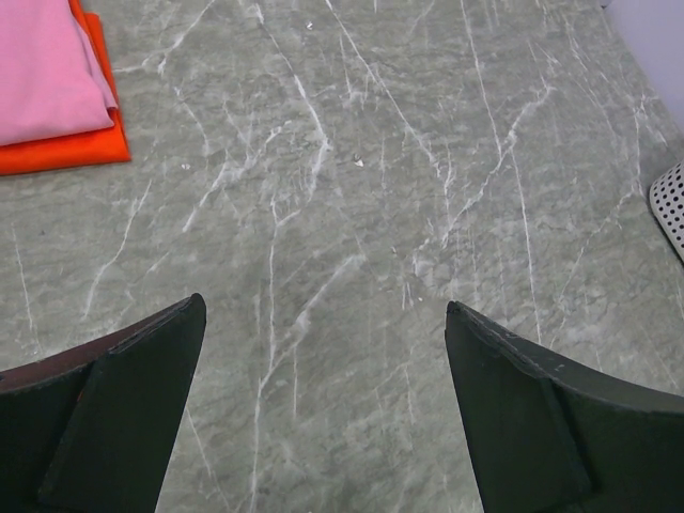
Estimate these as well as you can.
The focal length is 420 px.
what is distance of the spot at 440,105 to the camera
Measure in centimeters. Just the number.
52.6
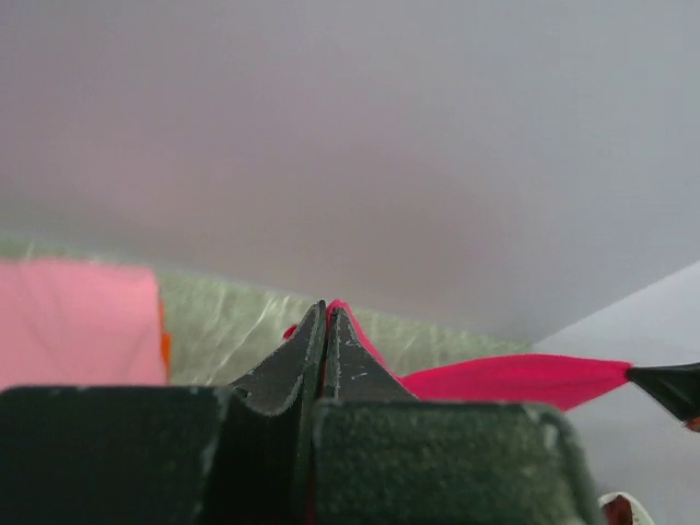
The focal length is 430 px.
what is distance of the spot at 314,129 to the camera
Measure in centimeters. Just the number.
43.7
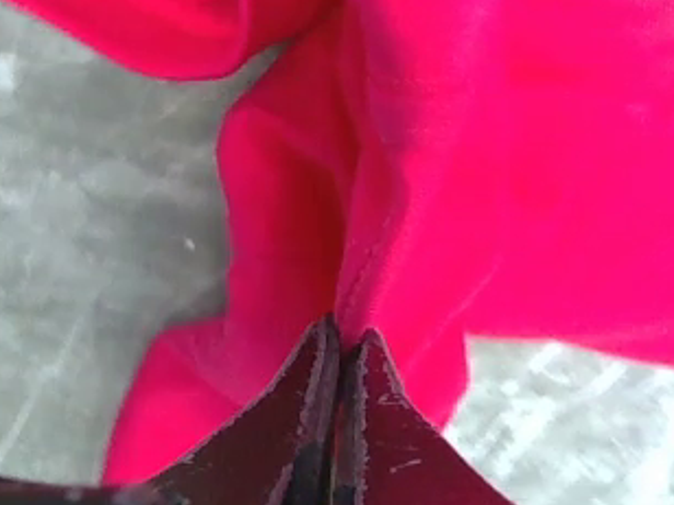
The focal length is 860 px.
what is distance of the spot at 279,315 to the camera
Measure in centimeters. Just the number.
21.0
